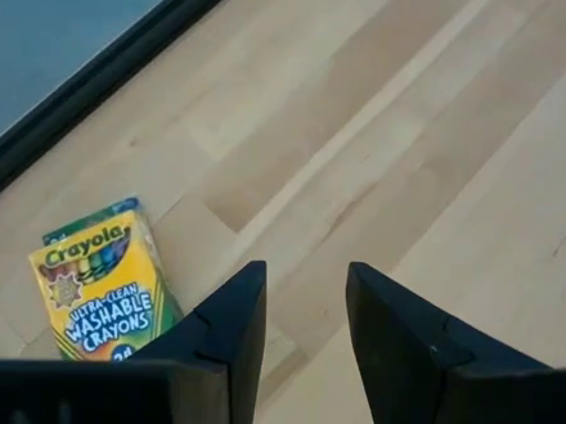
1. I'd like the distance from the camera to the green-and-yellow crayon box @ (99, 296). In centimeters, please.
Approximately 24.7 cm.
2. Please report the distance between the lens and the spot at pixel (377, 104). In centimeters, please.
Approximately 31.6 cm.
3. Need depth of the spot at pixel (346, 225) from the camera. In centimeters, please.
Approximately 29.4 cm.
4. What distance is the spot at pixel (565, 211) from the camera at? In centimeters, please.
Approximately 30.0 cm.
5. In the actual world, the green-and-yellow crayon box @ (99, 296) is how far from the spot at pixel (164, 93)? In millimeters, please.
Approximately 158 mm.
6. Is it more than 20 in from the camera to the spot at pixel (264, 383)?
No.
